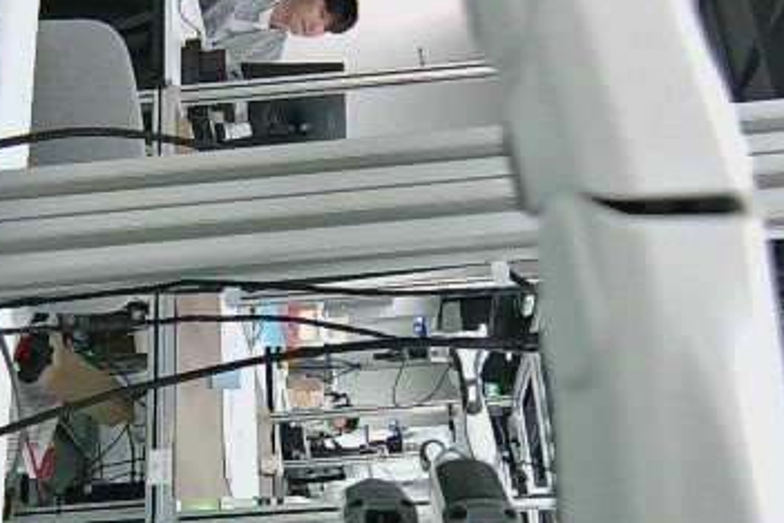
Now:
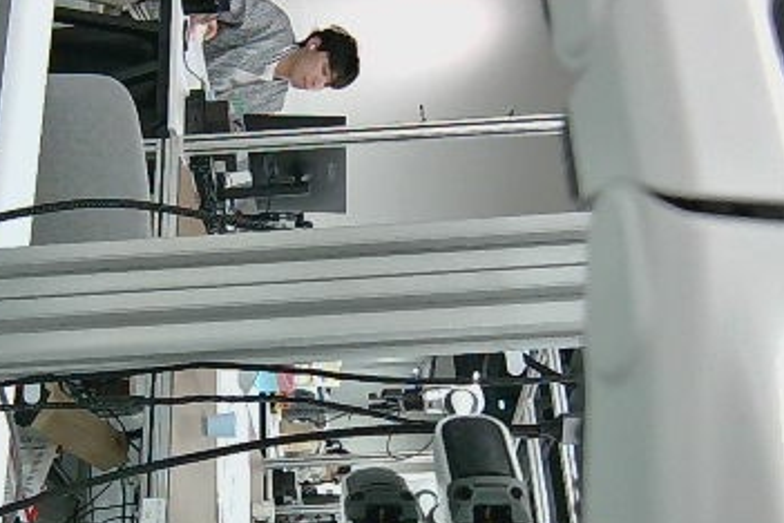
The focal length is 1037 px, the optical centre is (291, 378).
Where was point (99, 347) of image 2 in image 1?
[87, 267]
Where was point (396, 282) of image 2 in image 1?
[382, 194]
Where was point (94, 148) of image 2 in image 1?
[88, 94]
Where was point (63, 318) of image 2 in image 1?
[50, 239]
